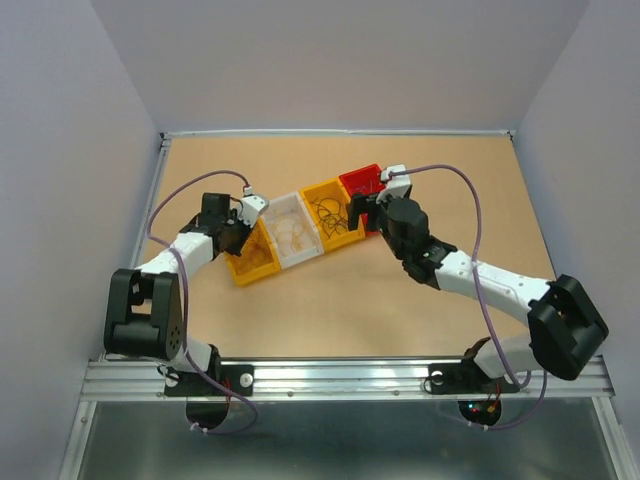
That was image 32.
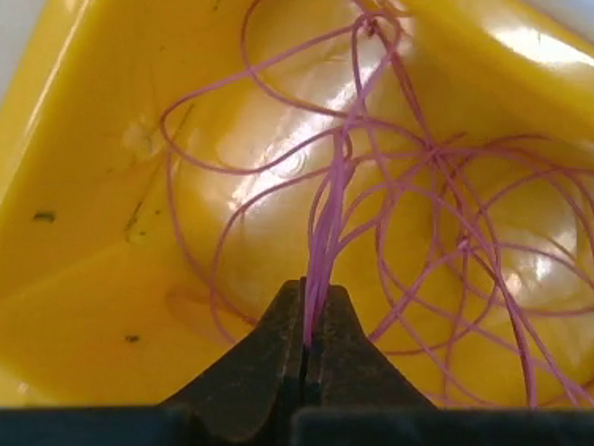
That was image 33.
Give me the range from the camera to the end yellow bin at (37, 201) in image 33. 131mm
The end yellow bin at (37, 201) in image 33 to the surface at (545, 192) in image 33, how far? 127mm
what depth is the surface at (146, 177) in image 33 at 181mm
